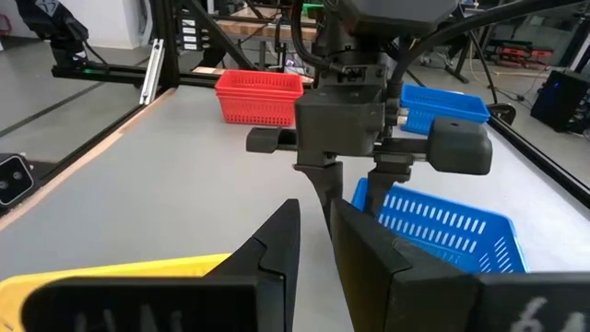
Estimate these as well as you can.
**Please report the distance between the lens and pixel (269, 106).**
roughly 0.520 m

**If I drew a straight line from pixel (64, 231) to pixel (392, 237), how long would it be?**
roughly 0.349 m

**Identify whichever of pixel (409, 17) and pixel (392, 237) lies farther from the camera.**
pixel (409, 17)

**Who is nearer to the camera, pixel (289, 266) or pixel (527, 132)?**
pixel (289, 266)

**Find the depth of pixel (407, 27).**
roughly 0.166 m

